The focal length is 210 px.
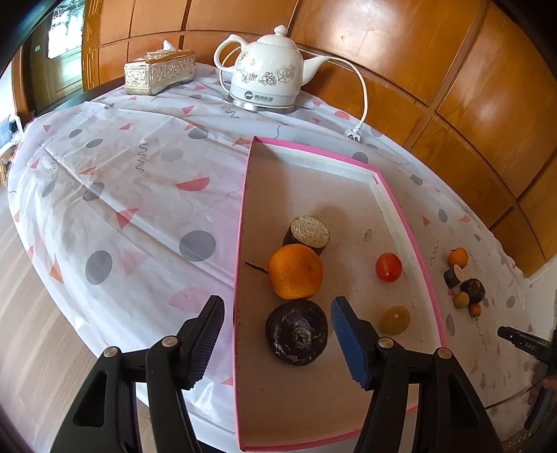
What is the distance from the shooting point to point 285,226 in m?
0.202

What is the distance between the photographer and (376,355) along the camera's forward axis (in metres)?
0.068

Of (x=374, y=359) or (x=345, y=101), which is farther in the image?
(x=345, y=101)

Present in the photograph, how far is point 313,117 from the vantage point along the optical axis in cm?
40.9

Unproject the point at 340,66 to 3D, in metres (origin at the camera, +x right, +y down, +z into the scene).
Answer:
(0.147, -0.407, 0.352)

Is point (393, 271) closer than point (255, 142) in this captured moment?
Yes

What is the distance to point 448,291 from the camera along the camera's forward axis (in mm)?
231

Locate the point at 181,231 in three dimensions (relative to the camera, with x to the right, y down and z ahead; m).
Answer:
(-0.082, -0.010, 0.172)

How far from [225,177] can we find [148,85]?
38.2cm

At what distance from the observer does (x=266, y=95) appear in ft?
1.114

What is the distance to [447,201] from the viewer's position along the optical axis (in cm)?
33.7

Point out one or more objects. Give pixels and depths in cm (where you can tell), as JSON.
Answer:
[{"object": "dark round fruit", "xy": [296, 332], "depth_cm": 12.6}, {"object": "ornate tissue box", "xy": [158, 71]}, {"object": "yellowish fruit", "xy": [395, 320], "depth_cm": 15.1}, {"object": "red fruit", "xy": [388, 267], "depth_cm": 18.2}, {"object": "pink-rimmed box", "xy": [244, 223]}, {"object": "plug", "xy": [354, 134], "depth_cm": 36.0}]

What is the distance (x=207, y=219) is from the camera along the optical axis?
0.187 meters

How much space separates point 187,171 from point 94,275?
15.0 cm

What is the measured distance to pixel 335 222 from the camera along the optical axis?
0.224 meters

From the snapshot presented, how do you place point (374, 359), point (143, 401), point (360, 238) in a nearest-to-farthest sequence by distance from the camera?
point (374, 359) < point (143, 401) < point (360, 238)

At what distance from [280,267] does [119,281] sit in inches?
4.97

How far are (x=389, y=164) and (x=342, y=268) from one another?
256 mm
